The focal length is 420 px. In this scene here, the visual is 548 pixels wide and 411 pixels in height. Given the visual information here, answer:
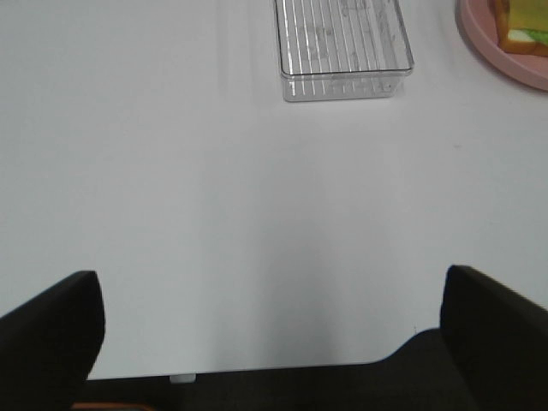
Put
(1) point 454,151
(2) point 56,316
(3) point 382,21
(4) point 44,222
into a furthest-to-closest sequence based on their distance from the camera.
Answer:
(3) point 382,21, (1) point 454,151, (4) point 44,222, (2) point 56,316

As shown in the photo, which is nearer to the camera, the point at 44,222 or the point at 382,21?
the point at 44,222

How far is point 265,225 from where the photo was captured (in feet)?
1.32

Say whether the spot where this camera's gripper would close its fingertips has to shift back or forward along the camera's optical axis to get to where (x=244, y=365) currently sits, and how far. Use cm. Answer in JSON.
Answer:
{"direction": "forward", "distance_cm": 22.9}

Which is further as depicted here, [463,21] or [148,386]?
[463,21]

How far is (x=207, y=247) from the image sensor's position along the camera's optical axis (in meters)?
0.39

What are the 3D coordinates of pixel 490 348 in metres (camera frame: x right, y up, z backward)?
(0.051, -0.038, -0.099)

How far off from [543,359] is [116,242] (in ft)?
1.21

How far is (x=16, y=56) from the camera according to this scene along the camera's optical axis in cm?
47.6

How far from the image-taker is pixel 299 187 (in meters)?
0.42

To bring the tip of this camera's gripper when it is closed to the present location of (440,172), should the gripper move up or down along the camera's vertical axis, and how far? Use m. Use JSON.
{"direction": "up", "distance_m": 0.046}

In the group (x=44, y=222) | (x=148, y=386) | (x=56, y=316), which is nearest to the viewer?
(x=56, y=316)

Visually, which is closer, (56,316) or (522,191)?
(56,316)

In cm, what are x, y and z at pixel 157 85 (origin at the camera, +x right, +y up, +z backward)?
(-12.6, 11.1, -46.5)

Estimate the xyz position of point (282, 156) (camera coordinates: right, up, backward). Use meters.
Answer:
(0.011, 0.031, -0.434)

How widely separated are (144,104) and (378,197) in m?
0.27

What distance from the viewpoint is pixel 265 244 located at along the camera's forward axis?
15.53 inches

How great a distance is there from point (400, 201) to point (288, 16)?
257 millimetres

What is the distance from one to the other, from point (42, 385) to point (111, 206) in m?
0.34

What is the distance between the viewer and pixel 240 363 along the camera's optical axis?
351mm

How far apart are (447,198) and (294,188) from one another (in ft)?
0.49

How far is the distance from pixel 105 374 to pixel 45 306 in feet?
0.96

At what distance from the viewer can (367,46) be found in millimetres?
488

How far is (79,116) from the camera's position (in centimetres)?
44.8

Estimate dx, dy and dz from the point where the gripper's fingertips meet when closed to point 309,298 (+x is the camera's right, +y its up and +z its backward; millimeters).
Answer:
(33, -67, -253)

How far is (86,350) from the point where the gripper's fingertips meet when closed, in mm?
50

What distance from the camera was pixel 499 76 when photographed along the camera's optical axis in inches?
18.81
